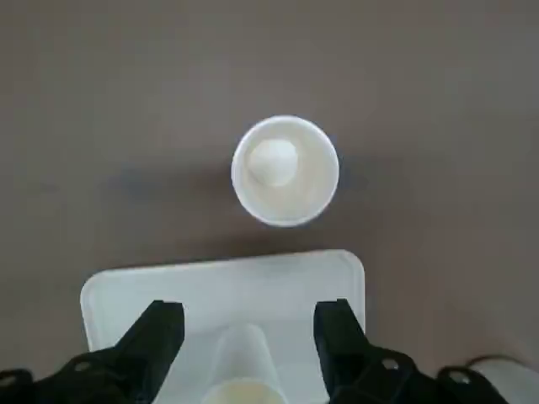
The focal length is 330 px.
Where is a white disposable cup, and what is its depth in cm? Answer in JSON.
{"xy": [290, 204], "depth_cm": 27.6}
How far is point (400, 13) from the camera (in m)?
0.322
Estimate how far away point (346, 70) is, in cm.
32.8
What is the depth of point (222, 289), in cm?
35.6
